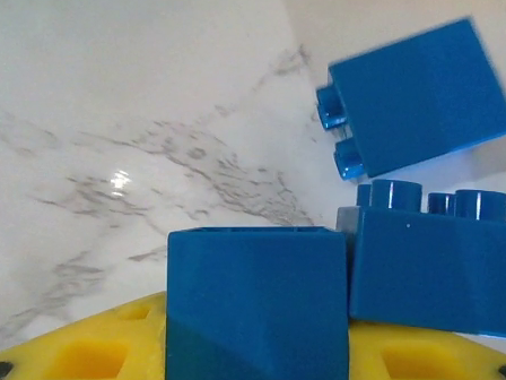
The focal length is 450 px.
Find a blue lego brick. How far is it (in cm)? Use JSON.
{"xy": [259, 293], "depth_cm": 7.1}
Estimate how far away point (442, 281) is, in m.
0.07
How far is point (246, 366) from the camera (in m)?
0.07
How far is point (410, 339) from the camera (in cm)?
7.1
